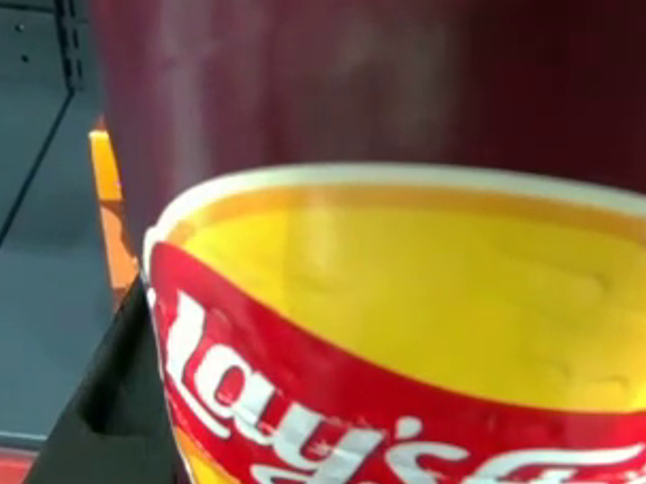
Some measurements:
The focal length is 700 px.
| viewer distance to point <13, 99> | 45.5 centimeters. |
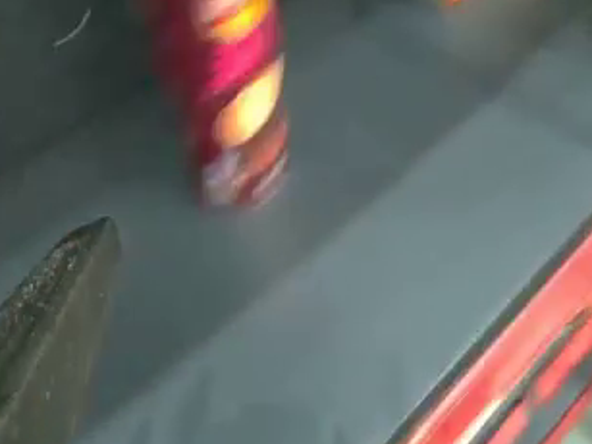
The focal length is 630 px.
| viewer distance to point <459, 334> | 36.5 centimeters. |
